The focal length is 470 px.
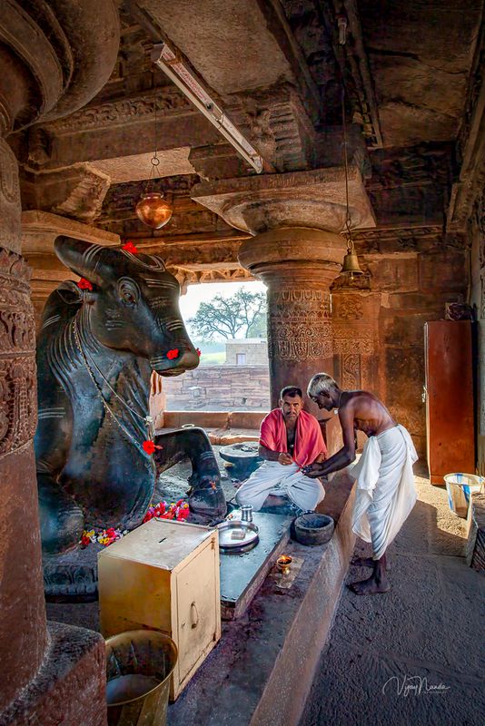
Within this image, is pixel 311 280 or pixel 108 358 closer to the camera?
pixel 108 358

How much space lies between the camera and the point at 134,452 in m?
2.78

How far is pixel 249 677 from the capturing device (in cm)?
182

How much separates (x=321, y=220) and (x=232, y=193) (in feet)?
2.92

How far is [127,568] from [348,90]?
3.95 metres

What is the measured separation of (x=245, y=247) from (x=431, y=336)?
8.49 ft

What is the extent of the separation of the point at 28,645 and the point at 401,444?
292 centimetres

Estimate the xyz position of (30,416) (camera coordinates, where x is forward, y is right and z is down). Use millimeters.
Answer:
(1116, -499, 125)

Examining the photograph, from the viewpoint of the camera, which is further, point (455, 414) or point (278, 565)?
point (455, 414)

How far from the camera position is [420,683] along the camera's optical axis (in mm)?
2373

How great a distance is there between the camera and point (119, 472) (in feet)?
8.96

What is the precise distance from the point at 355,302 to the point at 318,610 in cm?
505

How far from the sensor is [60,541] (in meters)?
2.36

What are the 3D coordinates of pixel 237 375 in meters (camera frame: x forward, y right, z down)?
(21.84, -0.23, 0.57)

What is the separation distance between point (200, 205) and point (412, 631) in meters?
5.74

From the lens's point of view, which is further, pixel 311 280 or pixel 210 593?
pixel 311 280

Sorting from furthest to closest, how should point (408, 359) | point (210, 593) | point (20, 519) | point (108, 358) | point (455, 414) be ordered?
point (408, 359) → point (455, 414) → point (108, 358) → point (210, 593) → point (20, 519)

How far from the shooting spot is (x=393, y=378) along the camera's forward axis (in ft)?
22.7

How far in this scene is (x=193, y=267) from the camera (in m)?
7.71

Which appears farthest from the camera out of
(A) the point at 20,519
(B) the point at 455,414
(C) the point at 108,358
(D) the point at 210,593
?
(B) the point at 455,414

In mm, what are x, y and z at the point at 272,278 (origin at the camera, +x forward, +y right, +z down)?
(4688, 301, -840)

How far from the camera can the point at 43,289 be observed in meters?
4.86

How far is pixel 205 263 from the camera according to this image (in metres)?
7.37
